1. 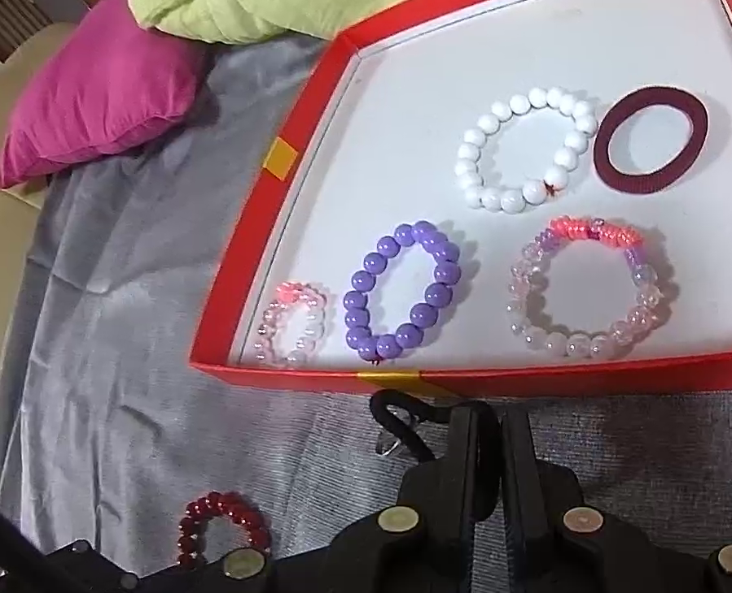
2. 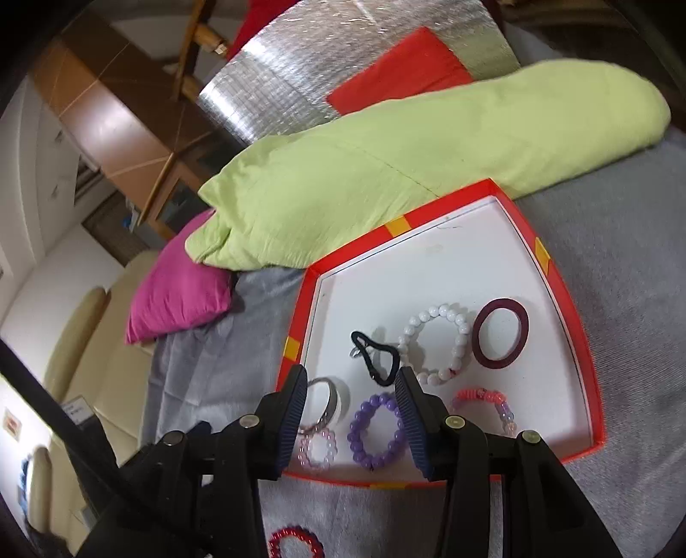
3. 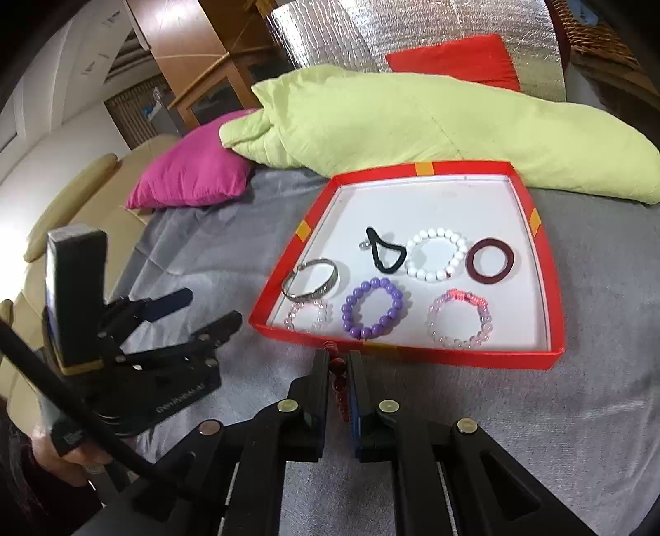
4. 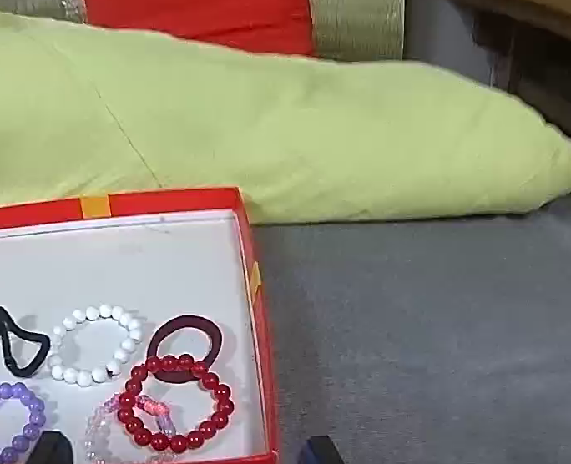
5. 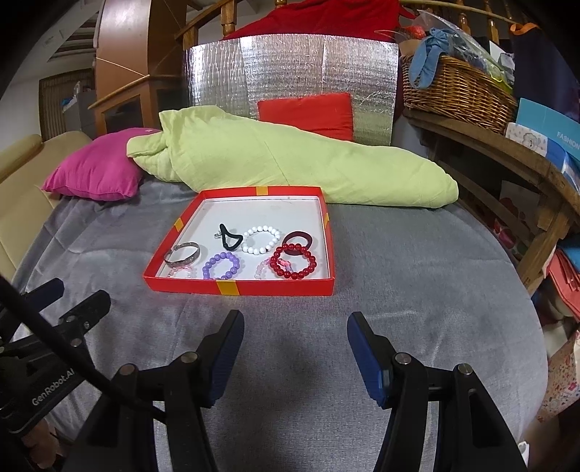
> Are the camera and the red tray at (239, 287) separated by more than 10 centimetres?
Yes.
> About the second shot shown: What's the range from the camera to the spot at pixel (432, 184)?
26.8 centimetres.
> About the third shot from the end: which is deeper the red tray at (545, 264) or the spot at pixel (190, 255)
The spot at pixel (190, 255).
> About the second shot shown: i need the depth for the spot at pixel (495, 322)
17.4 centimetres.
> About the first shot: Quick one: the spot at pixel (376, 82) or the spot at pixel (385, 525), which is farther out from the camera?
The spot at pixel (376, 82).
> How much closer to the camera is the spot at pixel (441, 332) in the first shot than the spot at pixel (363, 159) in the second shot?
9.7 centimetres.
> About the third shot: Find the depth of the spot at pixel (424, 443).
6.2 centimetres.
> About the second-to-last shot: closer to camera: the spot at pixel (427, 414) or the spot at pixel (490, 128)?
The spot at pixel (427, 414).
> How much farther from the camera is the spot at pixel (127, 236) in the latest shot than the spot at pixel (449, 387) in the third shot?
23.3 centimetres.
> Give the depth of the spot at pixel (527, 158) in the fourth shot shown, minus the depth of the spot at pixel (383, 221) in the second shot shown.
13.2 centimetres.
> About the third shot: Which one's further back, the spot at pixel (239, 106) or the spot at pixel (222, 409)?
The spot at pixel (239, 106).
